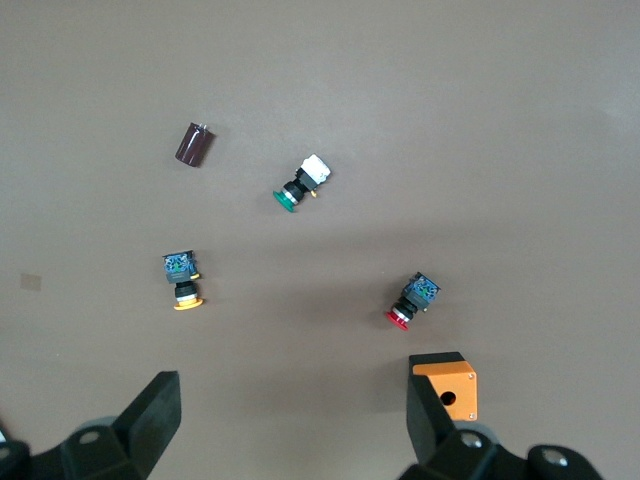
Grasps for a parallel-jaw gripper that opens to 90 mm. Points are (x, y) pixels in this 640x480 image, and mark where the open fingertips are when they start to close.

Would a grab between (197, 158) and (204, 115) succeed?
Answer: No

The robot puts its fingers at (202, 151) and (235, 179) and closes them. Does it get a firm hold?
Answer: No

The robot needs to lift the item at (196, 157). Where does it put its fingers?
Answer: [[180, 136], [212, 154]]

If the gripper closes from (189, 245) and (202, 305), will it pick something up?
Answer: Yes

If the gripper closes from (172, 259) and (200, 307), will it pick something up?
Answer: No

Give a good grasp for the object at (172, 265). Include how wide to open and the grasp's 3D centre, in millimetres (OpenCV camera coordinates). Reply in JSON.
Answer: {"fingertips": [[159, 281], [214, 285]], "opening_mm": 78, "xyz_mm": [-192, 59, 546]}

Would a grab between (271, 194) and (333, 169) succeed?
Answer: Yes

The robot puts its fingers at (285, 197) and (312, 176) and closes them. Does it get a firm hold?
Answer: No

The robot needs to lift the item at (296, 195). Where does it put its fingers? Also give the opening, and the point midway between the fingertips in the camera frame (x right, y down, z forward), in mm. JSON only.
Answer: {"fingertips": [[288, 169], [320, 201]], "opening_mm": 60, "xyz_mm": [-24, -76, 523]}

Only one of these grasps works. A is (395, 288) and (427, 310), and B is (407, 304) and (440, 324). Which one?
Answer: A

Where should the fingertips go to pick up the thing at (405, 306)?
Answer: [[389, 284], [440, 305]]

